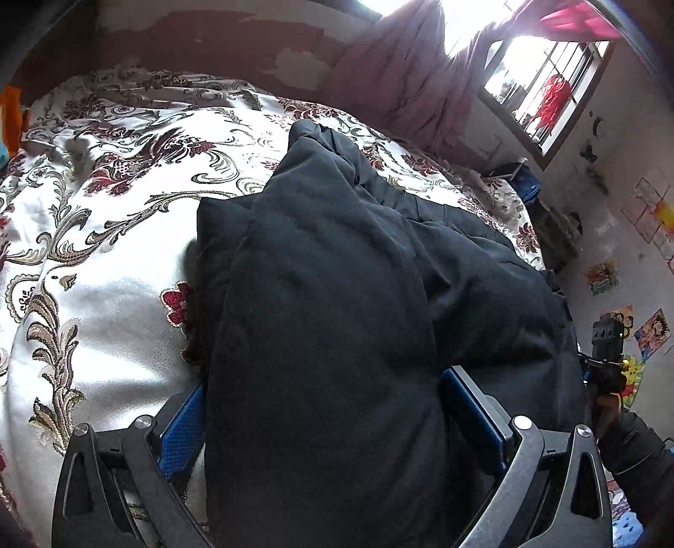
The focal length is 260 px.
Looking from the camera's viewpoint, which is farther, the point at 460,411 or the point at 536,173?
the point at 536,173

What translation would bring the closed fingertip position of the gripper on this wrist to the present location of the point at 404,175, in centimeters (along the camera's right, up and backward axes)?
(17.9, 32.8, -45.7)

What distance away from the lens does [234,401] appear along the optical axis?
0.074 m

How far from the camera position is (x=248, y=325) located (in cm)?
8.3

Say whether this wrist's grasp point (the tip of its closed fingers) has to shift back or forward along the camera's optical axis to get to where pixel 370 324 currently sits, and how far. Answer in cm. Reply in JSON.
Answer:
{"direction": "back", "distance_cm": 3.4}

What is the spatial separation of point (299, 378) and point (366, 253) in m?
0.057

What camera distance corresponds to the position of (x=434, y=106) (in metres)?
0.850

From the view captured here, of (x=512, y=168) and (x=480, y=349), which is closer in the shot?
(x=480, y=349)

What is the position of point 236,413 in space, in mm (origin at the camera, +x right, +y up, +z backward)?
(-31, -38, -73)

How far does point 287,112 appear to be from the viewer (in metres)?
0.590

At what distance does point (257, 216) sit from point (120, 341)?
80 millimetres

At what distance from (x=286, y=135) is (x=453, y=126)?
102.9 cm

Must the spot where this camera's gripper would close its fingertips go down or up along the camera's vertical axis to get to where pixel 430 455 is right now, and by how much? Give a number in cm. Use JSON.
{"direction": "down", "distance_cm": 2.7}

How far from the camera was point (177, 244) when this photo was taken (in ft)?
0.415

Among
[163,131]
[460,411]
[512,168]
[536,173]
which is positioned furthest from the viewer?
[536,173]

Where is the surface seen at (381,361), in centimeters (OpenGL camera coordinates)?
(1.8, -2.5, -9.3)

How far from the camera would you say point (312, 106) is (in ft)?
2.076

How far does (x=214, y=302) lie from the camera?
0.322 ft

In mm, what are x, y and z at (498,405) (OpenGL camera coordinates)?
(61, -41, -74)

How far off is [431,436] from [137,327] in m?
0.130

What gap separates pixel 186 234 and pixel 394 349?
0.424 feet

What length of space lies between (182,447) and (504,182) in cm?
148.9

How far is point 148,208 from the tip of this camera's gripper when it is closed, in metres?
0.157

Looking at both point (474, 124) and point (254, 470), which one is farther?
point (474, 124)

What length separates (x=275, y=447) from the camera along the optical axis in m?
0.069

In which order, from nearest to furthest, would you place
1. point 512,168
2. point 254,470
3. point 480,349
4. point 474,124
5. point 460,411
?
point 254,470 < point 460,411 < point 480,349 < point 474,124 < point 512,168

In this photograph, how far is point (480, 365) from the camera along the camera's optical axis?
0.376 ft
